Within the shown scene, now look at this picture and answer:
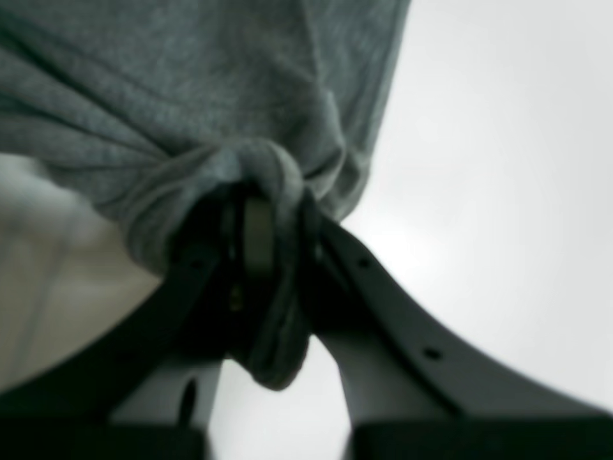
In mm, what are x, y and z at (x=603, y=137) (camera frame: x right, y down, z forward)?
(175, -55, 218)

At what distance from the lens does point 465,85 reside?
0.186 meters

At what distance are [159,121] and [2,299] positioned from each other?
0.320ft

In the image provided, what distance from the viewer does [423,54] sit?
0.177 m

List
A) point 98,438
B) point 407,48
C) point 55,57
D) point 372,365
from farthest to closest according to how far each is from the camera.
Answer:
1. point 407,48
2. point 55,57
3. point 372,365
4. point 98,438

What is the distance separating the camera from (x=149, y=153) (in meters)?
0.118

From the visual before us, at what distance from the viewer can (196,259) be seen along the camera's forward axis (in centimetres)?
8.4

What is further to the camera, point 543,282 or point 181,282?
point 543,282

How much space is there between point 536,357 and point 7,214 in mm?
284

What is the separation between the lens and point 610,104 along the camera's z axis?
218mm

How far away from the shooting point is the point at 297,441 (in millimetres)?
179

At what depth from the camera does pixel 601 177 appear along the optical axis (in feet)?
0.726

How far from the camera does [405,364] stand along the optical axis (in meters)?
0.059

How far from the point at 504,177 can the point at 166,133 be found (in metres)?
0.175

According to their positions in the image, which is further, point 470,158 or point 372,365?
point 470,158

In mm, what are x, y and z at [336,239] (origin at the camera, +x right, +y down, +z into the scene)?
(8, 2, 94)

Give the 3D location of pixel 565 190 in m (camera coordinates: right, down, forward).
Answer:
(0.149, -0.023, 0.213)

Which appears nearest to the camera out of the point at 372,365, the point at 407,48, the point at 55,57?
the point at 372,365

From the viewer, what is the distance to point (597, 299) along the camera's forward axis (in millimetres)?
231

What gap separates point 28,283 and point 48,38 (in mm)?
93

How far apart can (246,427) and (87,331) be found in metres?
0.088

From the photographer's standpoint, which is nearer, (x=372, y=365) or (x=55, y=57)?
(x=372, y=365)

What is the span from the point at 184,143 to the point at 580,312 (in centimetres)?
25.0
